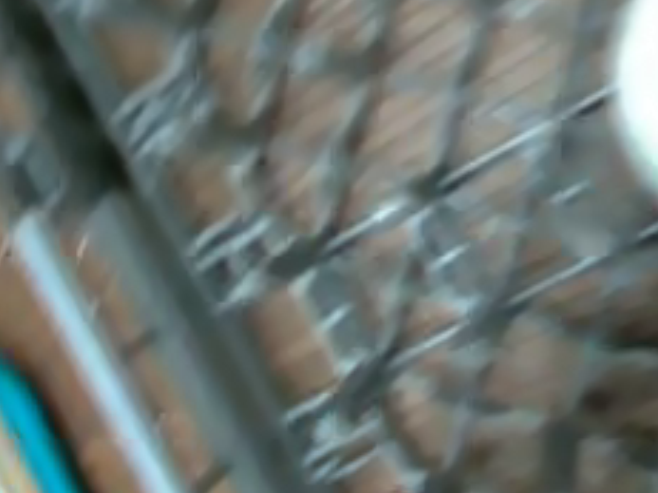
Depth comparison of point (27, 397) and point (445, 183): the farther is point (27, 397).
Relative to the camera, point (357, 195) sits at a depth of 0.369 metres.
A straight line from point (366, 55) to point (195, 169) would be 0.084 metres long.
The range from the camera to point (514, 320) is 0.358 metres.
